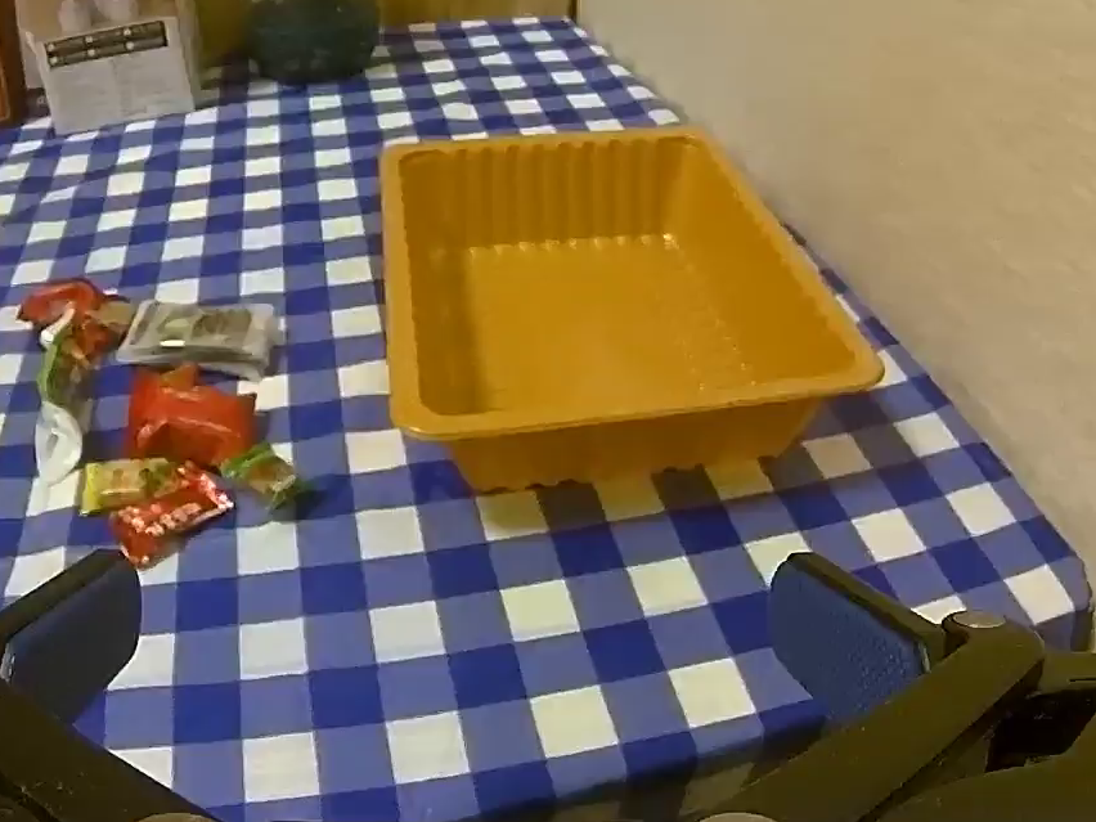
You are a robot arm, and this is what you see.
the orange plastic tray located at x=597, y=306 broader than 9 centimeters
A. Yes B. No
A.
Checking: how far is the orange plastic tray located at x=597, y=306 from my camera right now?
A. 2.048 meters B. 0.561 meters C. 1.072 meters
B.
